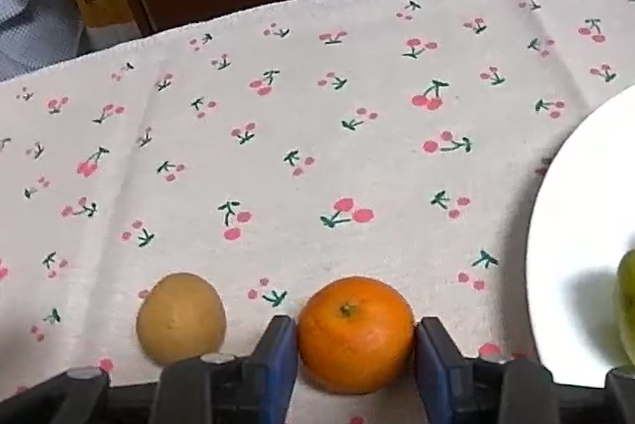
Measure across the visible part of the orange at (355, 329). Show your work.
Physical span ≈ 3.0 cm
Edges: (355, 277), (355, 394)
Span in pixels = 394 - 277 = 117 px
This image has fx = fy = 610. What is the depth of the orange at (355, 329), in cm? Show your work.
Distance from the camera = focal length · physical span / span in pixels = 610 · 3.0 / 117 = 15.6 cm
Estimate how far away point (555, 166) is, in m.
0.190
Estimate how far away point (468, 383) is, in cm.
10.3
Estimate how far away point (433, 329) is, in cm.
13.2
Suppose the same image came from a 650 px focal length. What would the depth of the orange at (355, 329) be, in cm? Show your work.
Distance from the camera = focal length · physical span / span in pixels = 650 · 3.0 / 117 = 16.7 cm
